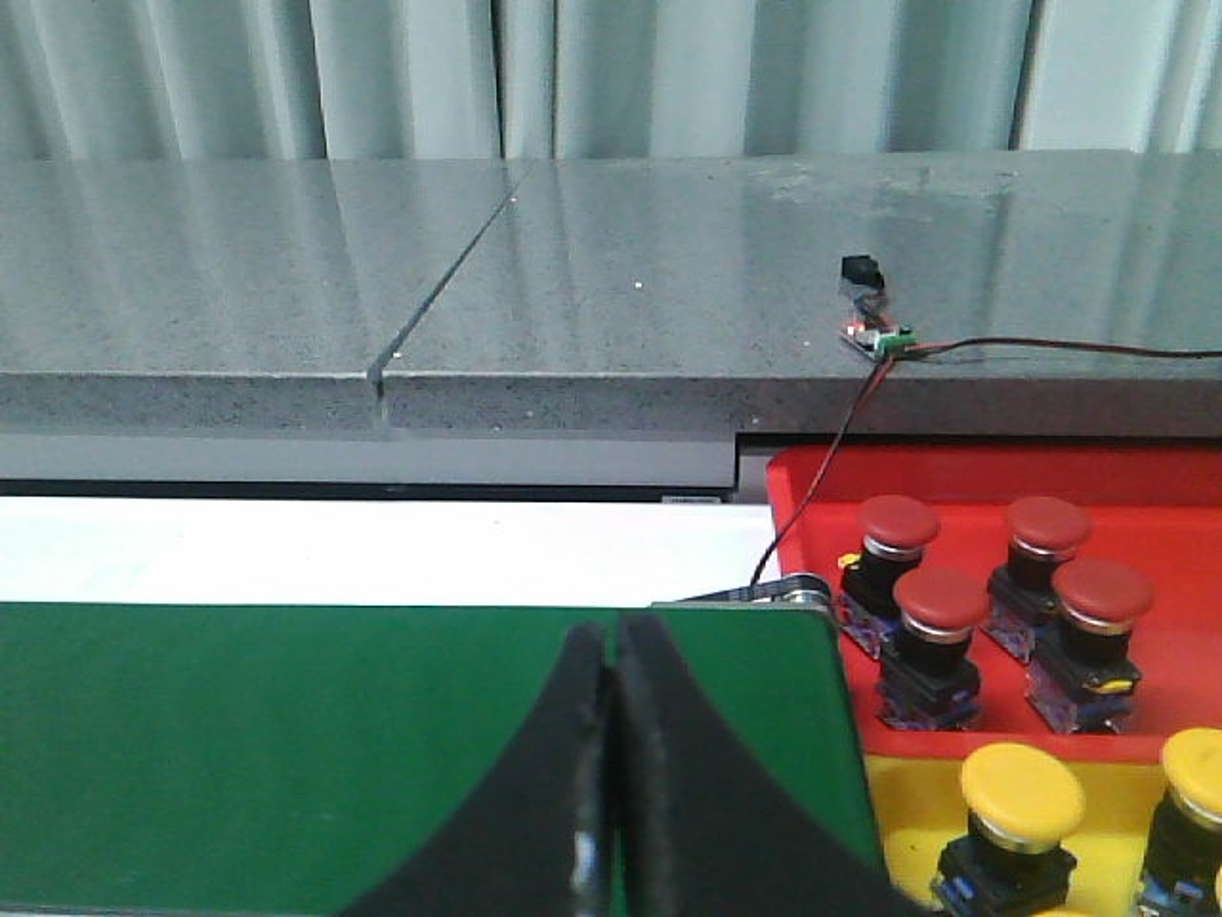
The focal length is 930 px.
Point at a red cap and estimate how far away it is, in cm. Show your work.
Position in the image: (898, 520)
Edges: (859, 508), (935, 534)
Apparent span = √((935 - 859)² + (534 - 508)²) = 80 px
Real span ≈ 3.6 cm
Depth = focal length · real span / apparent span = 930 · 3.6 / 80 = 41.9 cm
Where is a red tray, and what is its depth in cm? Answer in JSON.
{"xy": [1152, 501], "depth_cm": 56.6}
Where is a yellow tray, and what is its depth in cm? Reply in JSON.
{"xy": [913, 791], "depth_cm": 37.4}
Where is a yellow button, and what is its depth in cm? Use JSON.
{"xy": [1020, 791], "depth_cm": 29.9}
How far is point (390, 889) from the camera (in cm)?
6.5
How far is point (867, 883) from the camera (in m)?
0.064
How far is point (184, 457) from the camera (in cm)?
62.5
